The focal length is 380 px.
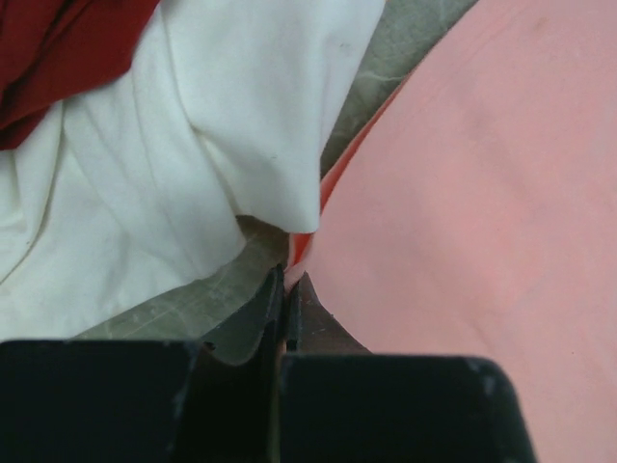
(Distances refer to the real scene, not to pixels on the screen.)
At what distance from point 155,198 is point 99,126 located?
32mm

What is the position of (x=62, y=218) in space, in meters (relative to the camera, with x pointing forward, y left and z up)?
(0.132, 0.087, 0.005)

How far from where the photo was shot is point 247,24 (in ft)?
0.417

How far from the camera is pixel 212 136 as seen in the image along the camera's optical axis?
129mm

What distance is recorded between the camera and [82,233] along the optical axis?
0.133 meters

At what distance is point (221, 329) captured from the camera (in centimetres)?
8.6

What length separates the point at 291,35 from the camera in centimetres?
12.3

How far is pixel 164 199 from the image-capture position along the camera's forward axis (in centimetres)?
13.0

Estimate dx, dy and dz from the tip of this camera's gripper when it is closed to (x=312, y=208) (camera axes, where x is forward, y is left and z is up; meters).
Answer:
(-0.018, -0.008, 0.026)

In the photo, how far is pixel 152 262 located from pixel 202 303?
0.073 m

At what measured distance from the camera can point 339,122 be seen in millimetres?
220

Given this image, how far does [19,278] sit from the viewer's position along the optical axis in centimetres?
12.9

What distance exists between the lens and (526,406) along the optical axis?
0.355 meters

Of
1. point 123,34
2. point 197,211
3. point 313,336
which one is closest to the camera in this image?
point 313,336

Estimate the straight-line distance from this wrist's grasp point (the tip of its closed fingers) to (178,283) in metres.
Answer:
0.047

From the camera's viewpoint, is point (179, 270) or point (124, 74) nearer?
point (124, 74)

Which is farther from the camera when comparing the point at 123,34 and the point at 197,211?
the point at 197,211

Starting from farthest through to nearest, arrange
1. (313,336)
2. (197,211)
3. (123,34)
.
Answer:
(197,211) → (123,34) → (313,336)

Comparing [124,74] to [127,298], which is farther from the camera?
[127,298]

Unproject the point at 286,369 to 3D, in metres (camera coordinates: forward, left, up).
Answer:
(0.033, 0.002, -0.012)

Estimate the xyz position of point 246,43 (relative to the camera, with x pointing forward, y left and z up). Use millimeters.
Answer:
(126, 20, 64)

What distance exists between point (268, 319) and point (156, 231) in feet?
0.210

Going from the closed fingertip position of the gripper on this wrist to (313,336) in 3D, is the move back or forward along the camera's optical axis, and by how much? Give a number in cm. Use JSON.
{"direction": "back", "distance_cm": 6.6}

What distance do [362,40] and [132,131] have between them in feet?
0.286

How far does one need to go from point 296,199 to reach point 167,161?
0.045 m

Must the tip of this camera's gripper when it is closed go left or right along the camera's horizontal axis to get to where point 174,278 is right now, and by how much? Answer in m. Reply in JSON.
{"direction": "left", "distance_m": 0.048}
